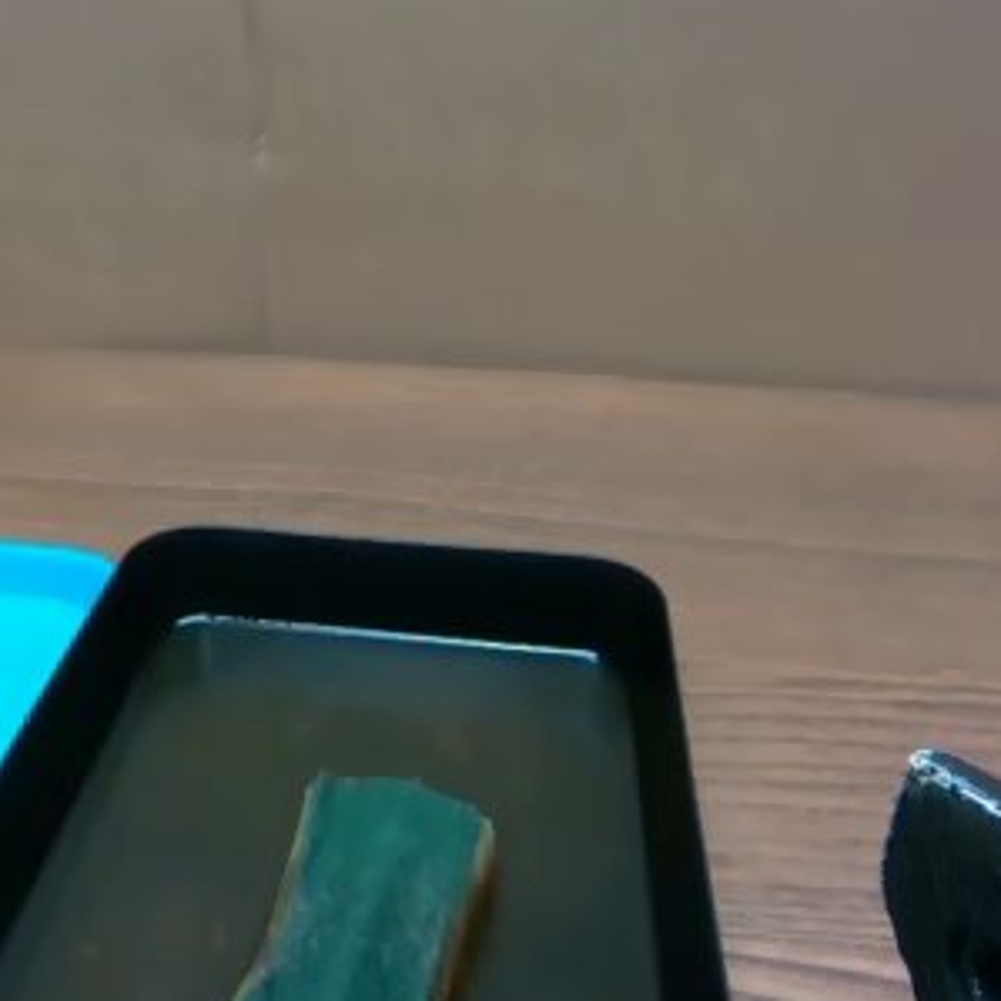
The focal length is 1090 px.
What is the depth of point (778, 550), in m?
0.463
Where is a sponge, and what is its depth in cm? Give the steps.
Location: (390, 855)
Edges: (284, 886), (463, 950)
Size in pixels = √((463 - 284)² + (950 - 886)²) = 190 px
Physical size ≈ 4.7 cm
Distance = focal length × physical size / size in pixels = 1090 × 4.7 / 190 = 27.0 cm
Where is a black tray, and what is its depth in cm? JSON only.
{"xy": [286, 654], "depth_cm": 39.6}
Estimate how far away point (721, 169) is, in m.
0.577
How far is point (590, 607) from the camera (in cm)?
38.4
